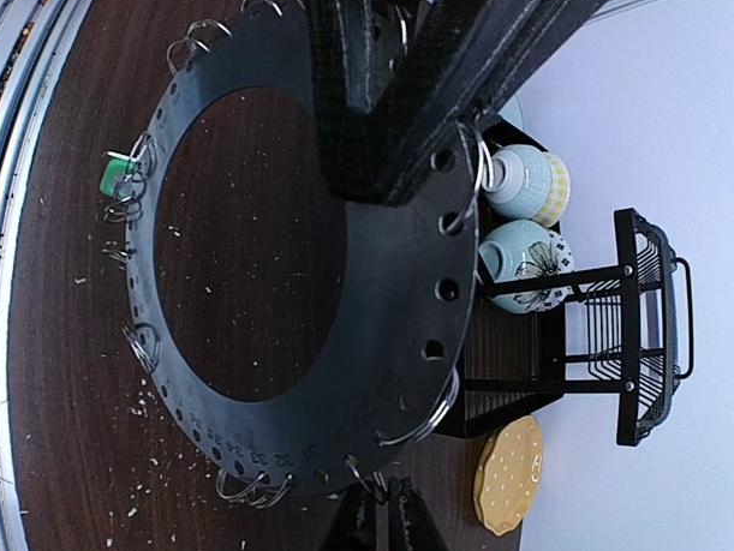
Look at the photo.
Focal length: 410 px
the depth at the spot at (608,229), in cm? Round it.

The camera is 58 cm from the spot at (608,229).

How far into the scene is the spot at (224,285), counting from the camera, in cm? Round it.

Close to 31 cm.

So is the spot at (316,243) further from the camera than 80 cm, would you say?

No.

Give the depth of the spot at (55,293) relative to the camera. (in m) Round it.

About 0.23 m from the camera.

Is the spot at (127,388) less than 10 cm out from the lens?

No.

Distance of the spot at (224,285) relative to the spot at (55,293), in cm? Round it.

About 13 cm, straight-line.

